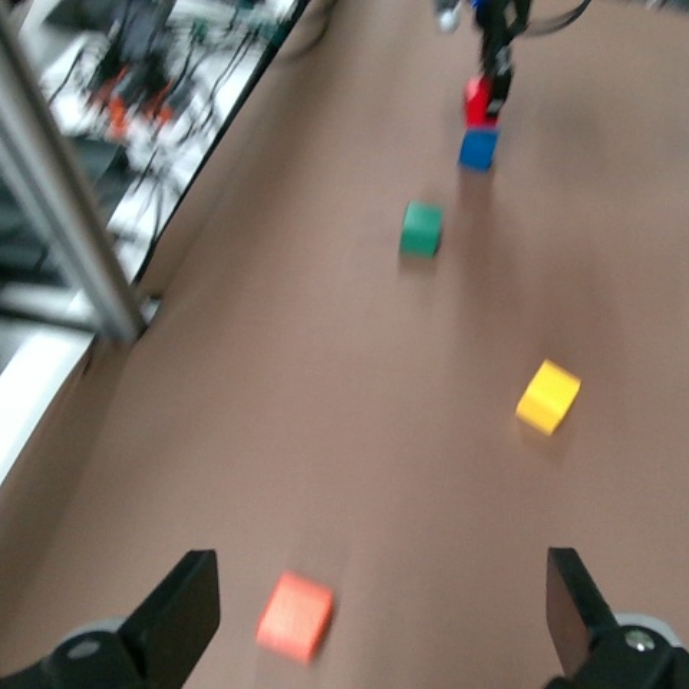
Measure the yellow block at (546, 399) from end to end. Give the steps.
Real size ≈ 7.5 cm
Edge pixels: (531, 425), (565, 370)
Apparent size = √((565 − 531)² + (425 − 370)²) = 65 px
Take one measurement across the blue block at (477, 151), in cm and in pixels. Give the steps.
Real size ≈ 6.5 cm
Edge pixels: (473, 169), (483, 128)
Apparent size = √((483 − 473)² + (169 − 128)²) = 42 px
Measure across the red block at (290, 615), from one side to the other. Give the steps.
Real size ≈ 5.4 cm
Edge pixels: (267, 605), (325, 630)
Apparent size = √((325 − 267)² + (630 − 605)²) = 63 px
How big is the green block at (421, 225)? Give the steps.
Real size ≈ 6.8 cm
Edge pixels: (418, 254), (425, 204)
Apparent size = √((425 − 418)² + (254 − 204)²) = 50 px
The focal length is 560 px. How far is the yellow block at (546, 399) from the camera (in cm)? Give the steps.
Depth = focal length × real size ÷ apparent size = 560 × 7.5 ÷ 65 = 64.6 cm
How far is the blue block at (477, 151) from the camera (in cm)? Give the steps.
Depth = focal length × real size ÷ apparent size = 560 × 6.5 ÷ 42 = 86.7 cm
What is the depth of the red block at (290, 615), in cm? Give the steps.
Depth = focal length × real size ÷ apparent size = 560 × 5.4 ÷ 63 = 48.0 cm
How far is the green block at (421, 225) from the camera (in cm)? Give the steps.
Depth = focal length × real size ÷ apparent size = 560 × 6.8 ÷ 50 = 76.2 cm
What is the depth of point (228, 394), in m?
0.62
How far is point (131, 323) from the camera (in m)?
0.62
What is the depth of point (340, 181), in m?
0.84
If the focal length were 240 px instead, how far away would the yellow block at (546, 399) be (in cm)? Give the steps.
Depth = focal length × real size ÷ apparent size = 240 × 7.5 ÷ 65 = 27.7 cm
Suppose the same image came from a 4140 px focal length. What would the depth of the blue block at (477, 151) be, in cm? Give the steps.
Depth = focal length × real size ÷ apparent size = 4140 × 6.5 ÷ 42 = 640.7 cm
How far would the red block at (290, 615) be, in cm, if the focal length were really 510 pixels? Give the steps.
Depth = focal length × real size ÷ apparent size = 510 × 5.4 ÷ 63 = 43.7 cm
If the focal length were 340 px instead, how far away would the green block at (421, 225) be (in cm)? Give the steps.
Depth = focal length × real size ÷ apparent size = 340 × 6.8 ÷ 50 = 46.2 cm
